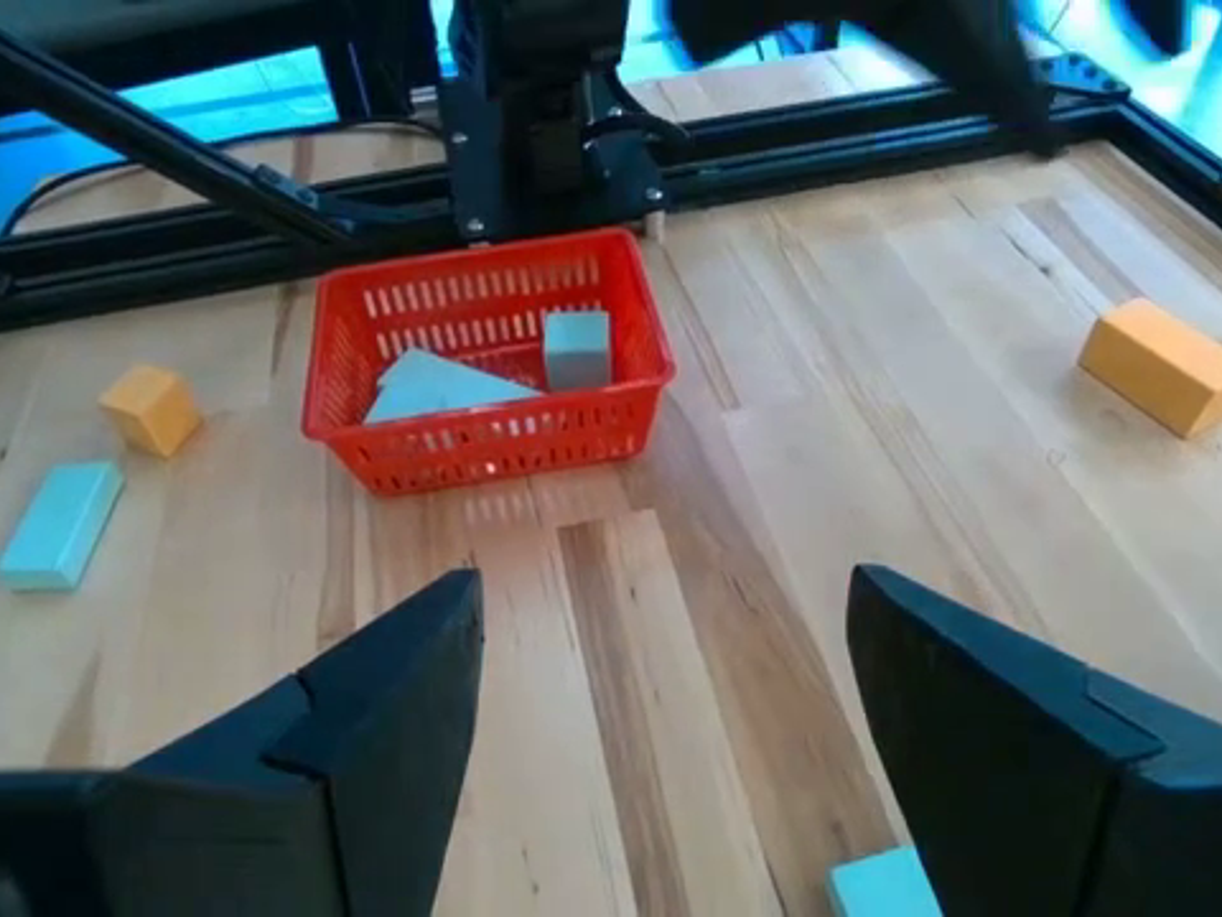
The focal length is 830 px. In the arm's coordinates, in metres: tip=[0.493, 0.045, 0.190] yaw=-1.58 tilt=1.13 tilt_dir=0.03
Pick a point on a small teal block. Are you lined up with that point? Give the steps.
Small teal block: at (47, 556)
Going straight down, the gripper lands: below the image
Offset right in the image ~ -0.261 m
Offset up in the image ~ 0.153 m
Image right, in the arm's axes = (cos(yaw), sin(yaw)) = (cos(-1.58), sin(-1.58)) = (-0.009, -1.000)
Image up, in the arm's axes = (-sin(yaw), cos(yaw)) = (1.000, -0.009)
Move = offset right * image right + offset up * image up = -0.261 * (-0.009, -1.000) + 0.153 * (1.000, -0.009) = (0.155, 0.260) m
New position = tip + move = (0.493, 0.045) + (0.155, 0.260) = (0.648, 0.305) m
Distance to move = sqrt(0.155**2 + 0.260**2) = 0.303 m
Lined up (within 0.02 m)? 0.303 >= 0.02, so no
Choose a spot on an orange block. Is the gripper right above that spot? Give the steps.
Orange block: at (1177, 373)
Going straight down, the gripper lands: below the image
Offset right in the image ~ 0.238 m
Offset up in the image ~ 0.221 m
Image right, in the arm's axes = (cos(yaw), sin(yaw)) = (cos(-1.58), sin(-1.58)) = (-0.009, -1.000)
Image up, in the arm's axes = (-sin(yaw), cos(yaw)) = (1.000, -0.009)
Move = offset right * image right + offset up * image up = 0.238 * (-0.009, -1.000) + 0.221 * (1.000, -0.009) = (0.219, -0.240) m
New position = tip + move = (0.493, 0.045) + (0.219, -0.240) = (0.712, -0.195) m
Distance to move = sqrt(0.219**2 + (-0.240)**2) = 0.325 m
Lined up (within 0.02 m)? 0.325 >= 0.02, so no
